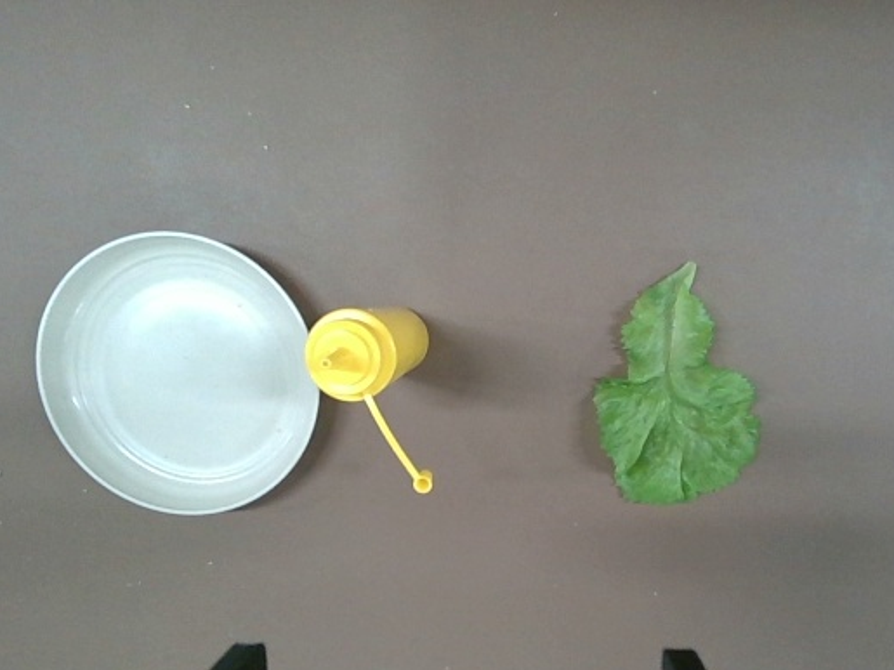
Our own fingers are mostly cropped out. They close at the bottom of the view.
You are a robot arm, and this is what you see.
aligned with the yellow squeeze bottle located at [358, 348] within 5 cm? no
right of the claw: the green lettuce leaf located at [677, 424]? yes
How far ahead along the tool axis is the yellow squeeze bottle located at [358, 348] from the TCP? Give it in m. approx. 0.179 m
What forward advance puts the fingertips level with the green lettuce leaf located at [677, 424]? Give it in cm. approx. 31.4 cm
